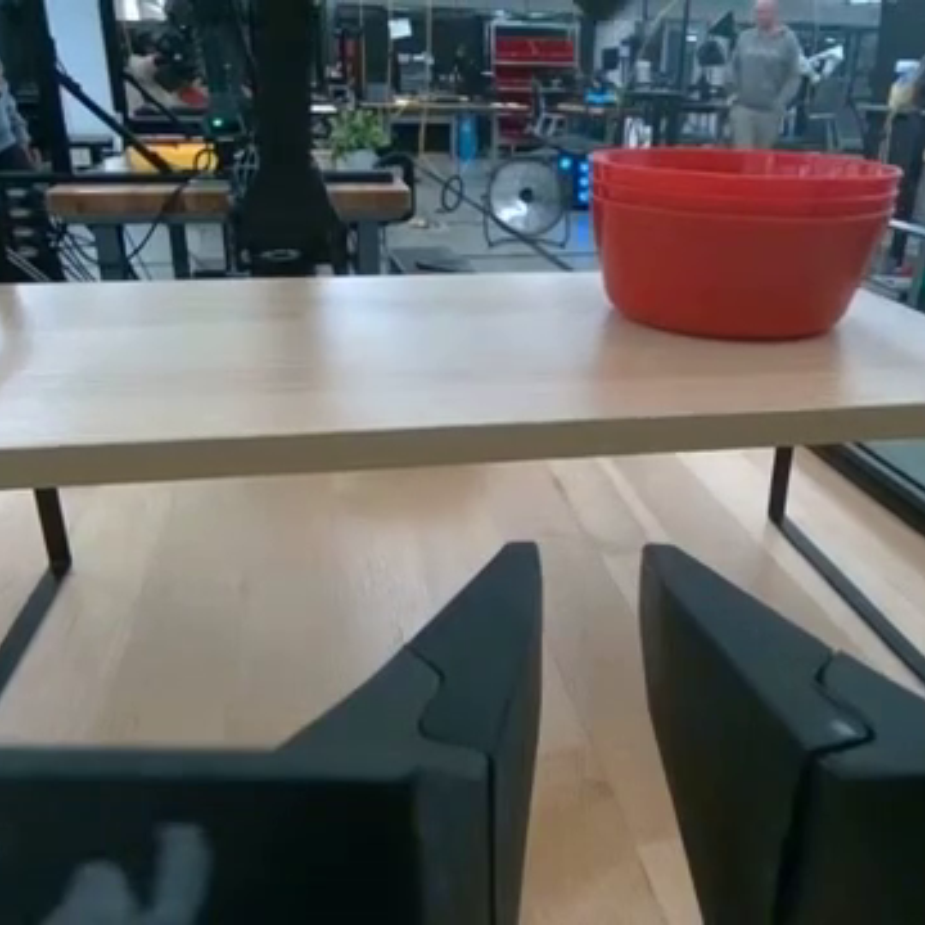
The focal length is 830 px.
**Question:** Which ways, and how much each, should the gripper shift so its fingertips land on the red mini bowl seen at (736, 278)?
[1] 7 cm left / 1 cm up / 22 cm forward
[2] 7 cm right / 1 cm up / 22 cm forward
**Answer:** [2] 7 cm right / 1 cm up / 22 cm forward

